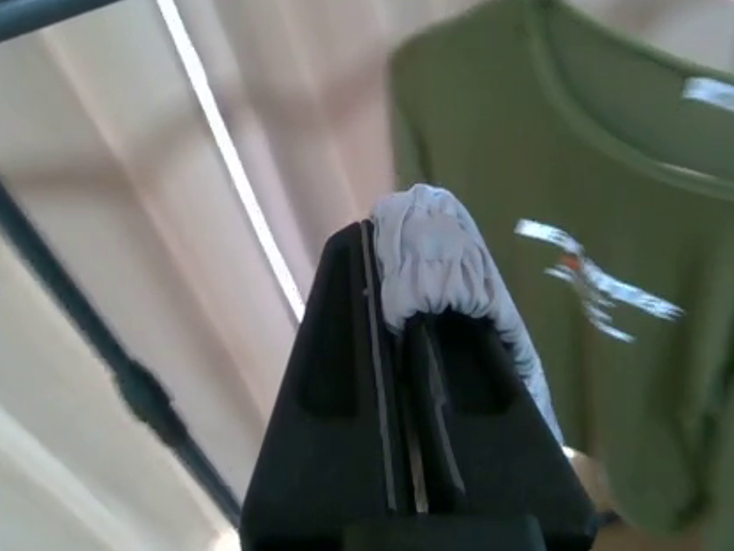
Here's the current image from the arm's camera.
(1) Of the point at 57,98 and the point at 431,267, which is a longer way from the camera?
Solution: The point at 57,98.
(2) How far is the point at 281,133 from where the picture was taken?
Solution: 56 cm.
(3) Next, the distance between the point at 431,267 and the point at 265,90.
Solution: 47 cm.
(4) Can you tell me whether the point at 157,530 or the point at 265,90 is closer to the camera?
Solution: The point at 265,90.
